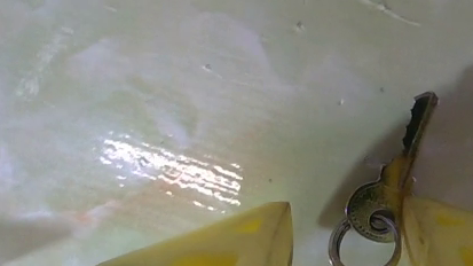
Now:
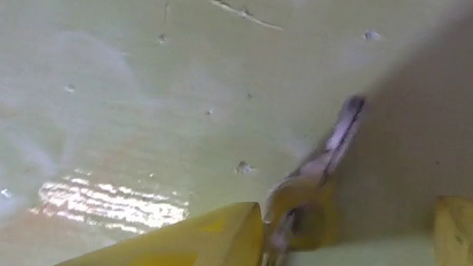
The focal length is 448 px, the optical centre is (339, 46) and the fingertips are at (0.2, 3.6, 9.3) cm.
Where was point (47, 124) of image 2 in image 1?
[183, 100]
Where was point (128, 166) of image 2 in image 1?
[257, 148]
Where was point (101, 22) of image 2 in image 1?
[241, 6]
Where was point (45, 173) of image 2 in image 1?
[179, 146]
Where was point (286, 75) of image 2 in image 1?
[420, 71]
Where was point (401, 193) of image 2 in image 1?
out of view
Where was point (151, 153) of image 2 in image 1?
[280, 137]
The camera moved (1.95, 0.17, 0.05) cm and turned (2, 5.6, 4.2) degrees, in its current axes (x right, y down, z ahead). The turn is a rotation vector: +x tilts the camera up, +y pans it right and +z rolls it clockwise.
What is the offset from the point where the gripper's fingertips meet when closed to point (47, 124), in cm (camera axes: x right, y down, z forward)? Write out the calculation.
Same point in image 1: (183, 100)
Lens distortion: small
With the camera's turn undone = (183, 100) rotated by (-2, -5.6, -4.2) degrees = (136, 132)
Disparity in x = 136 - 47 = 89 px
Pixels from centre = 136 - 339 = -203 px
Depth = (focal length × move right - pixels from centre × move ahead) / disparity = (448 × 1.95 - (-203) × 0.05) / 89 = (873.6 - (-10.15)) / 89 = 883.75 / 89 = 9.9 cm
Right of the camera = (x - centre x) × depth / focal length = (47 - 339) × 9.9 / 448 = -6.5 cm
Down from the camera = (y - centre y) × depth / focal length = (124 - 46) × 9.9 / 448 = 1.7 cm
From the fingertips = (right, down, depth) - fingertips = (-6.5, 1.7, 9.9) - (0.2, 3.6, 9.3) = (-6.7, -1.9, 0.6) cm
If I closed now, would that point be between the fingertips? no
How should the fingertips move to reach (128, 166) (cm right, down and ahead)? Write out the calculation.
Same point in image 1: (257, 148)
Lens distortion: small
With the camera's turn undone = (257, 148) rotated by (-2, -5.6, -4.2) degrees = (218, 175)
Disparity in x = 218 - 128 = 90 px
Pixels from centre = 218 - 339 = -121 px
Depth = (focal length × move right - pixels from centre × move ahead) / disparity = (448 × 1.95 - (-121) × 0.05) / 90 = (873.6 - (-6.05)) / 90 = 879.65 / 90 = 9.8 cm
Right of the camera = (x - centre x) × depth / focal length = (128 - 339) × 9.8 / 448 = -4.6 cm
Down from the camera = (y - centre y) × depth / focal length = (166 - 46) × 9.8 / 448 = 2.6 cm
From the fingertips = (right, down, depth) - fingertips = (-4.6, 2.6, 9.8) - (0.2, 3.6, 9.3) = (-4.8, -1.0, 0.5) cm
If I closed now, would that point be between the fingertips? maybe
